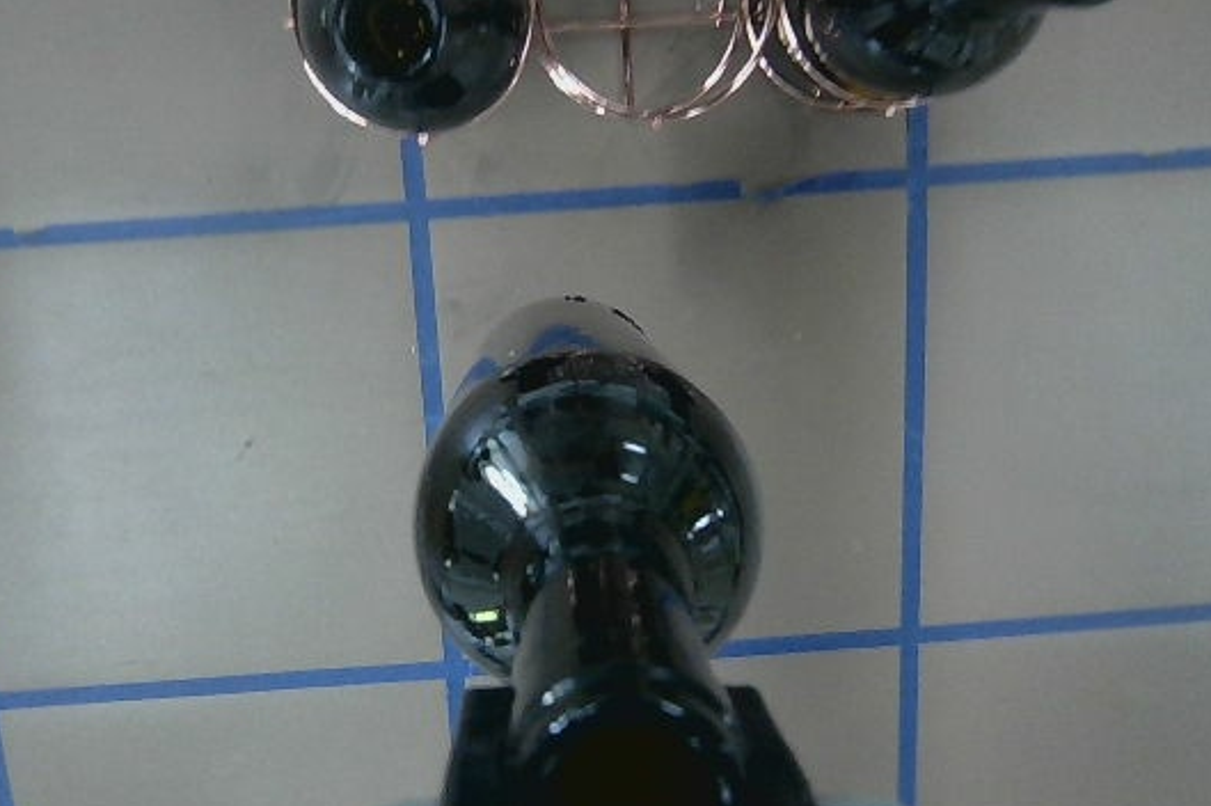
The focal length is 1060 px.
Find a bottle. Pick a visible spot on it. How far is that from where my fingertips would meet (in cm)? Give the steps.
Where the fingertips would meet: pixel (609, 745), depth ≈ 16.0 cm
Bottle: pixel (584, 516), depth ≈ 19.1 cm
Ahead = object depth - fingertip depth = 19.1 - 16.0 = 3.1 cm
Right of the fingertips ≈ -0.2 cm
Down from the fingertips ≈ -3.0 cm
Total distance = sqrt(ahead^2 + right^2 + down^2) = sqrt(3.1^2 + (-0.2)^2 + (-3.0)^2) = 4.3 cm
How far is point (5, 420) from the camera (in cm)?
51.7
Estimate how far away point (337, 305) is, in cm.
50.9
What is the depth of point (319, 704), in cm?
55.5
